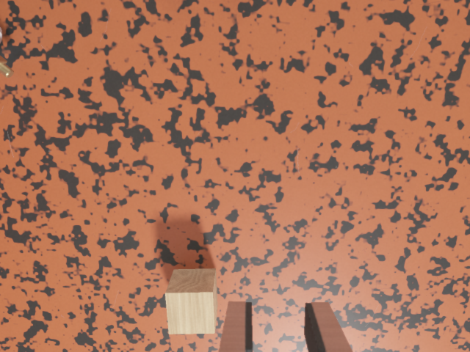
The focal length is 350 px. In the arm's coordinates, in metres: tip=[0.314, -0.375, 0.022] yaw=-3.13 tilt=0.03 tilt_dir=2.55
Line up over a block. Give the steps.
Block: pixel (192, 301)
Going straight down, the gripper lands at: (262, 224)
Offset right in the picture ≈ -0.038 m
Offset up in the picture ≈ -0.034 m
Picture right, in the arm's axes = (cos(yaw), sin(yaw)) = (cos(-3.13), sin(-3.13)) = (-1.000, -0.012)
Picture up, in the arm's axes = (-sin(yaw), cos(yaw)) = (0.012, -1.000)
Move = offset right × picture right + offset up × picture up = -0.038 × (-1.000, -0.012) + (-0.034) × (0.012, -1.000) = (0.038, 0.034) m
Target = tip + move = (0.314, -0.375) + (0.038, 0.034) = (0.352, -0.341) m
Length of the move = √(0.038² + 0.034²) = 0.051 m
Lined up to begin with (within 0.02 m)? 0.051 ≥ 0.02, so no
